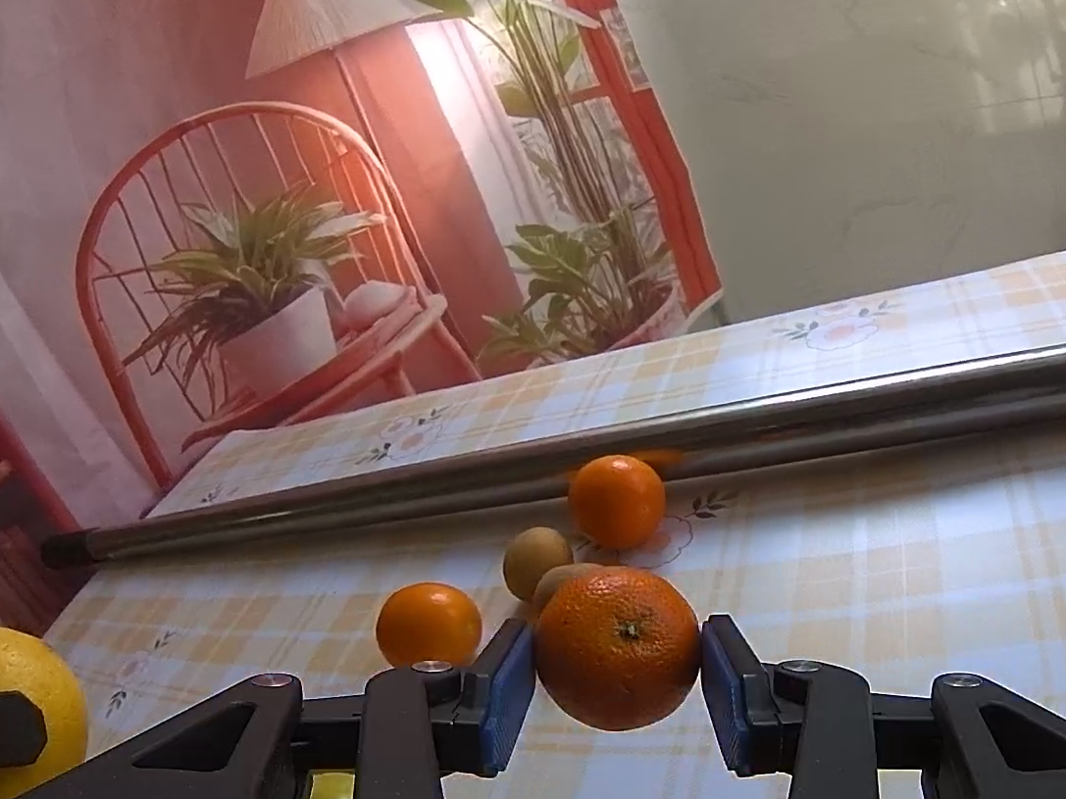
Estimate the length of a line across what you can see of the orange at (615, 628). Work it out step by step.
Actual span ~ 3.2 cm
Edges: (615, 566), (615, 731)
Span in pixels = 731 - 566 = 165 px
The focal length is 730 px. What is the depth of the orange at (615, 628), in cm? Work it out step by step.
Depth = focal length * actual span / span in pixels = 730 * 3.2 / 165 = 14.2 cm
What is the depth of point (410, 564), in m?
0.34
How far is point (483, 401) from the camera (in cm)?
46.8
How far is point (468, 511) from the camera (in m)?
0.34
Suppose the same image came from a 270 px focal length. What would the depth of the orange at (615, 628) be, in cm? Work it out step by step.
Depth = focal length * actual span / span in pixels = 270 * 3.2 / 165 = 5.2 cm
